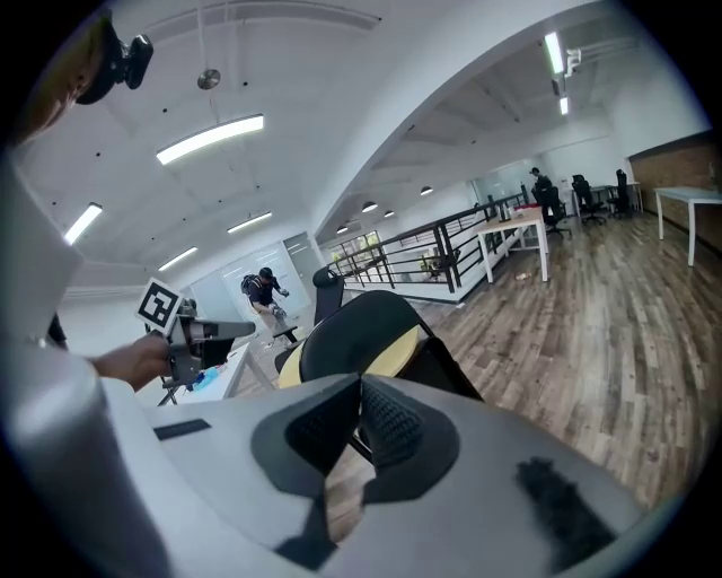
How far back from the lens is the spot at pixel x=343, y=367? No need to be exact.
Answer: 0.4 metres
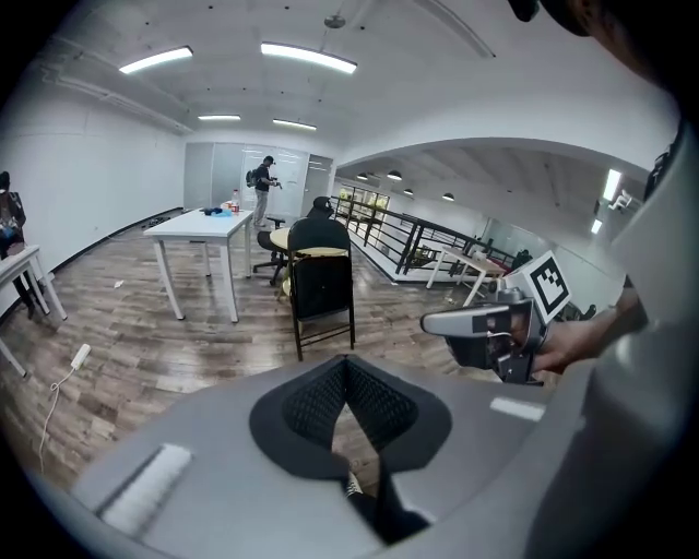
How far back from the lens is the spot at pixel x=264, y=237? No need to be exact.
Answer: 1.7 metres
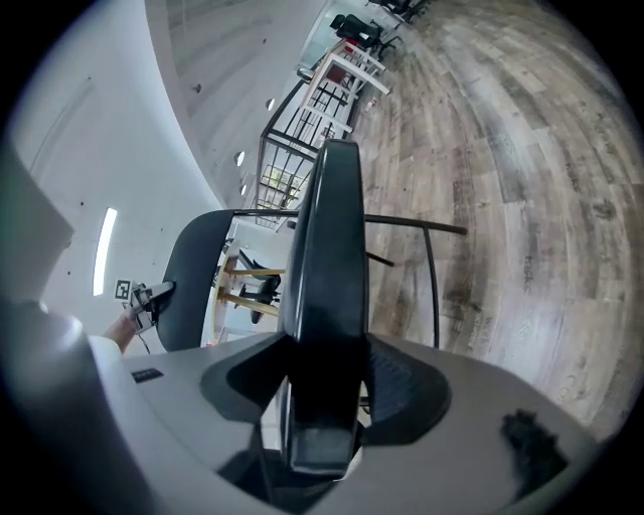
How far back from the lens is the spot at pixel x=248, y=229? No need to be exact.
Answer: 5.3 metres
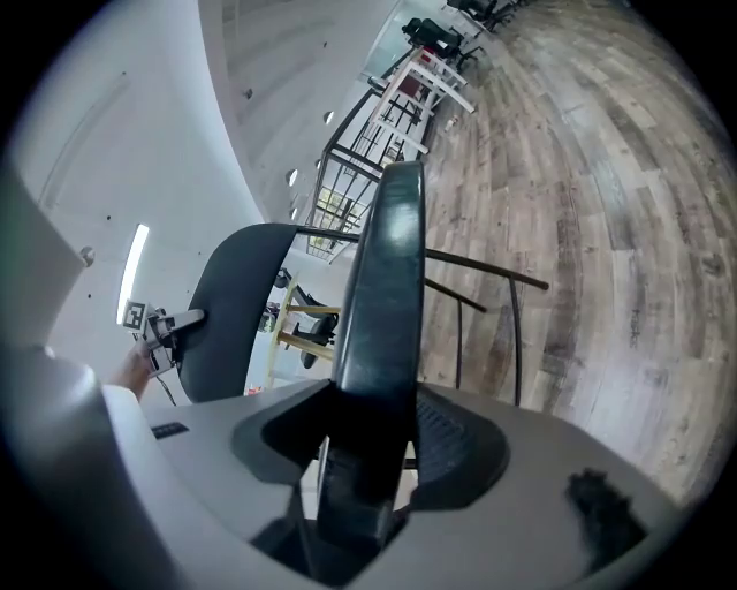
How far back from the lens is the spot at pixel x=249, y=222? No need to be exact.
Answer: 4.2 metres
